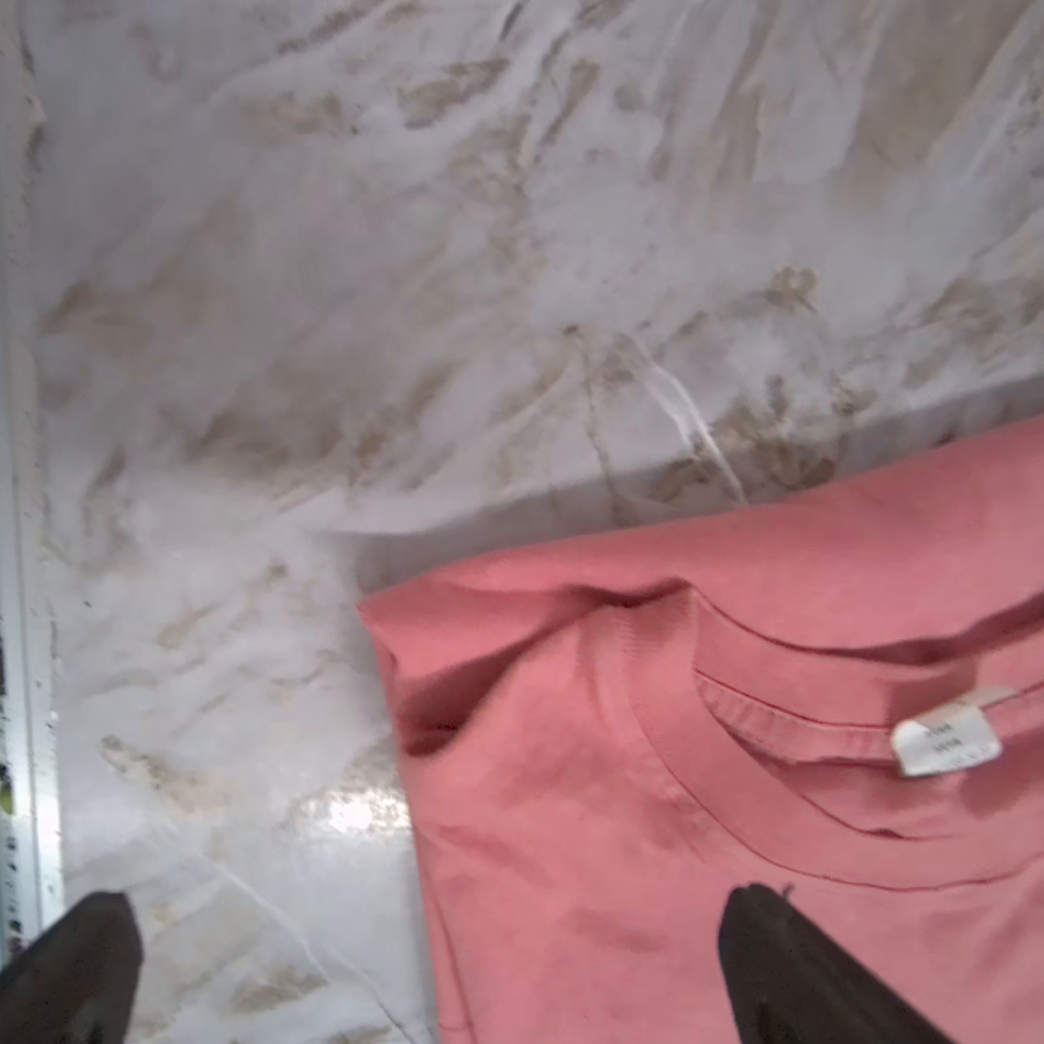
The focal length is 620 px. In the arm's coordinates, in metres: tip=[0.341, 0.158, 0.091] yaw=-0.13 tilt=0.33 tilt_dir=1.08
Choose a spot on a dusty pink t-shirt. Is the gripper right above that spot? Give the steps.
Dusty pink t-shirt: pixel (649, 693)
Spot straight below the gripper: (405, 729)
Offset right in the picture ≈ 0.064 m
Offset up in the picture ≈ 0.008 m
Picture right, in the arm's axes = (cos(yaw), sin(yaw)) = (cos(-0.13), sin(-0.13)) = (0.992, -0.130)
Picture up, in the arm's axes = (-sin(yaw), cos(yaw)) = (0.130, 0.992)
Move = offset right * picture right + offset up * picture up = 0.064 * (0.992, -0.130) + 0.008 * (0.130, 0.992) = (0.065, 0.000) m
Target = tip + move = (0.341, 0.158) + (0.065, 0.000) = (0.406, 0.158) m
Length of the move = sqrt(0.065^2 + 0.000^2) = 0.065 m
Lined up (within 0.02 m)? 0.065 >= 0.02, so no
